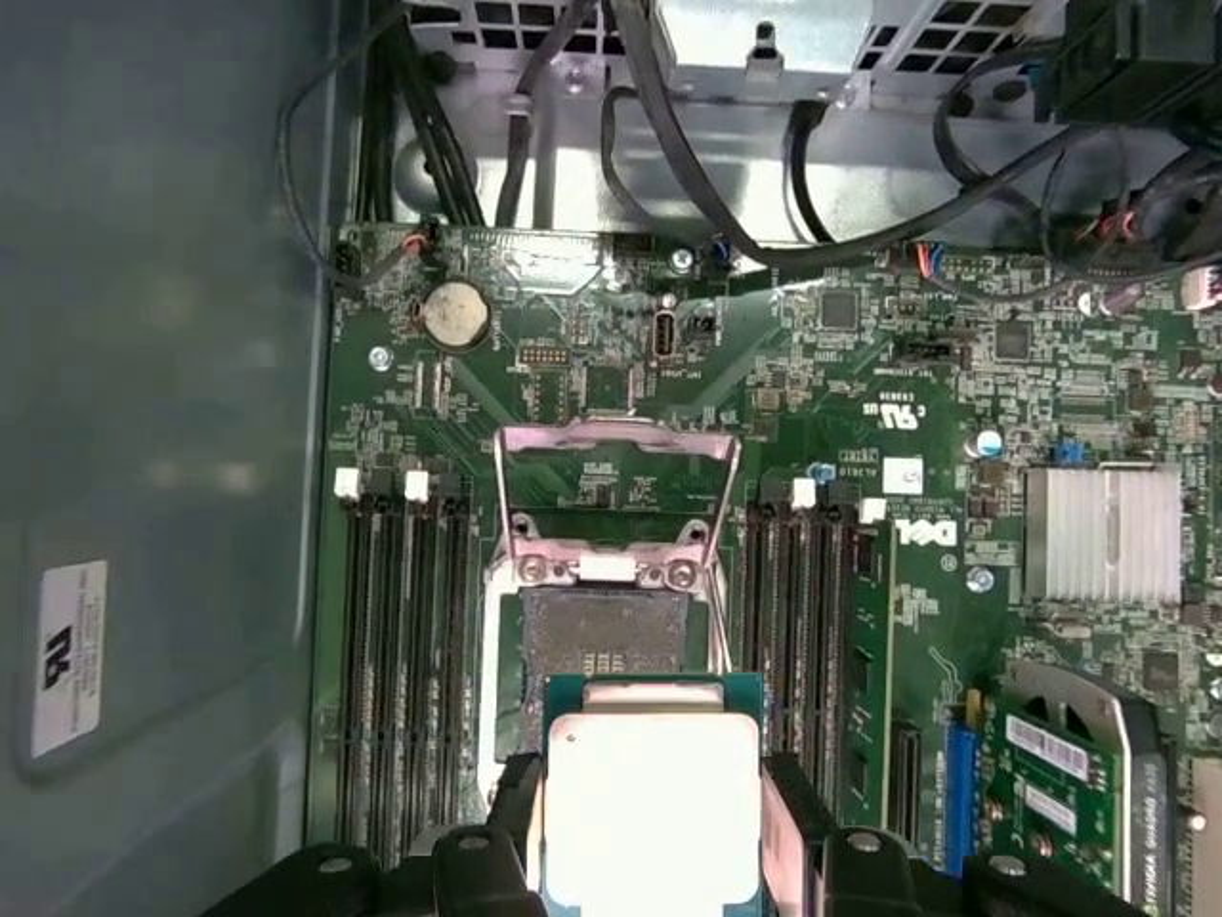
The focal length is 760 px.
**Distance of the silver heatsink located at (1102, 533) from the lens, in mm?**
235 millimeters.

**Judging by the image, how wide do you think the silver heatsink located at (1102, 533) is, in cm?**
4.6 centimeters.

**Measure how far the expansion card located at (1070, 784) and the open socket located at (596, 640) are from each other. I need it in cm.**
13.2 centimeters.

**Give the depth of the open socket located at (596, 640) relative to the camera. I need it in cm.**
23.7 centimeters.

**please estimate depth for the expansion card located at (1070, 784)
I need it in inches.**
7.4 inches.

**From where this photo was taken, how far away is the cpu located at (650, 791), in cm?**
15.0 centimeters.

